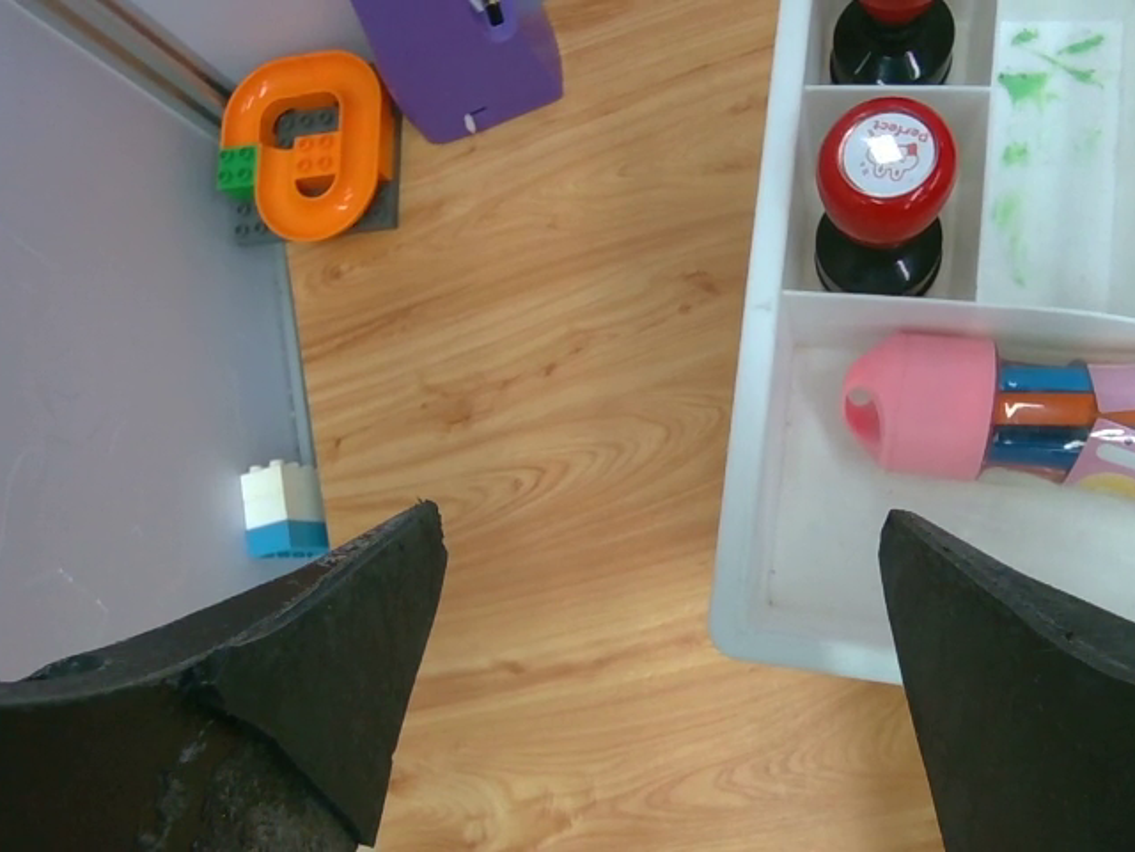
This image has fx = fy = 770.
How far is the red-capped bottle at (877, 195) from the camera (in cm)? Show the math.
Physical span ≈ 3.1 cm
Edges: (821, 192), (946, 199)
Apparent span = √((946 − 821)² + (199 − 192)²) = 125 px
Distance from the camera = focal length × physical span / apparent span = 770 × 3.1 / 125 = 19.1 cm
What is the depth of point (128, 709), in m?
0.06
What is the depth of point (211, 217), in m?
0.55
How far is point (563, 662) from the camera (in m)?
0.47
